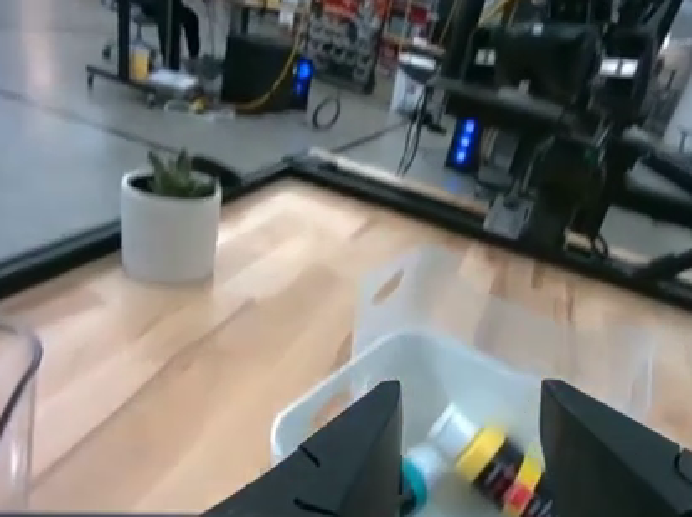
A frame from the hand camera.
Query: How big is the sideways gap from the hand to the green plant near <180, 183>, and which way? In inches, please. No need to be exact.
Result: Left: 8 in.
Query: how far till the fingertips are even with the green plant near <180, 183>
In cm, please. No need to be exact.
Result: 34 cm.
